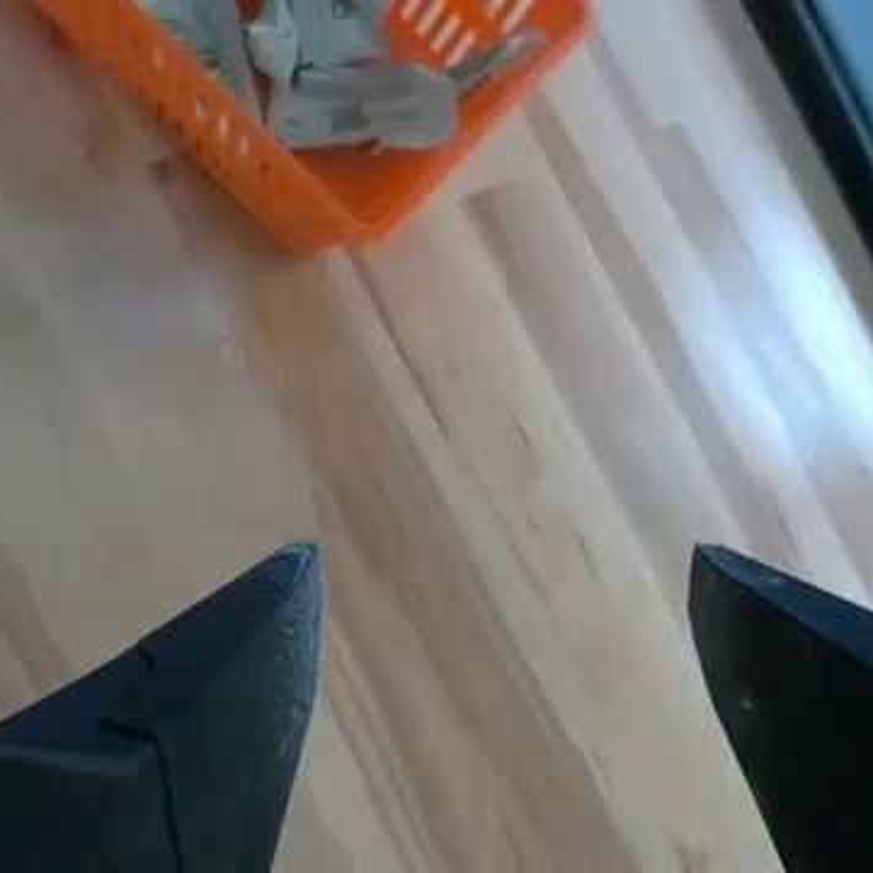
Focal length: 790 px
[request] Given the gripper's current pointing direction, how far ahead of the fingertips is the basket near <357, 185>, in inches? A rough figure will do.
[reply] about 6in
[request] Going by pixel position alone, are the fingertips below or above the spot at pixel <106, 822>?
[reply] above
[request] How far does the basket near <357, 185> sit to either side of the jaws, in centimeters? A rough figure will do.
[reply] left 4cm
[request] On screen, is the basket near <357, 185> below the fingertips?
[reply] no
